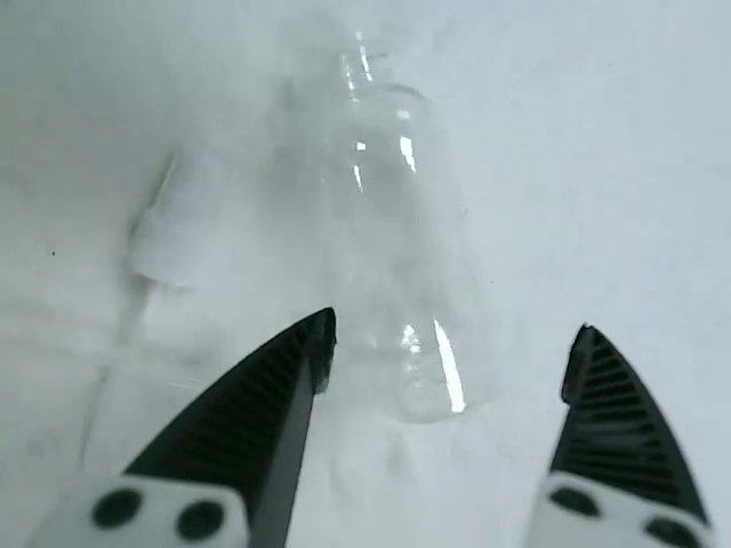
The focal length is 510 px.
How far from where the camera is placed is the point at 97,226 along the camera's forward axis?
168 mm

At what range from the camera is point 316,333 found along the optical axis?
12.6 centimetres

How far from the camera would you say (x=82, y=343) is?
17.2 cm

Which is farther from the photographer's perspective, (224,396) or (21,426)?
(21,426)

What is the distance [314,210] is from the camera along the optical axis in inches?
7.01

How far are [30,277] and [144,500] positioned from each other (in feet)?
0.412

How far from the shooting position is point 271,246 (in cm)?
17.7

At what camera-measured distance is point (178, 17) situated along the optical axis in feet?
0.536

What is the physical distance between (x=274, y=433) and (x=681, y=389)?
7.46 inches

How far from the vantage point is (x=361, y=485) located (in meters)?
0.198

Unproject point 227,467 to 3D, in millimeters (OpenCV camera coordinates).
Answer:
(-24, 32, 85)

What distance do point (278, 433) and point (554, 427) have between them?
14.8 centimetres

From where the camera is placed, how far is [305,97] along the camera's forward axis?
0.172m

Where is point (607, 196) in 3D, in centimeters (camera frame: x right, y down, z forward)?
(8.8, -2.9, 19.6)

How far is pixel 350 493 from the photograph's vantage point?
197 mm

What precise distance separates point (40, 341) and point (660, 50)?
24.1 centimetres

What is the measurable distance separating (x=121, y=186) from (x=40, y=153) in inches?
1.00

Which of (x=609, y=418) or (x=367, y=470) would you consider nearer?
(x=609, y=418)

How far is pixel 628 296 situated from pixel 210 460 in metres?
0.175

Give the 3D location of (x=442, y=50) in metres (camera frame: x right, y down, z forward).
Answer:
(0.023, -0.077, 0.177)

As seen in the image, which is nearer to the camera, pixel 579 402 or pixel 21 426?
pixel 579 402
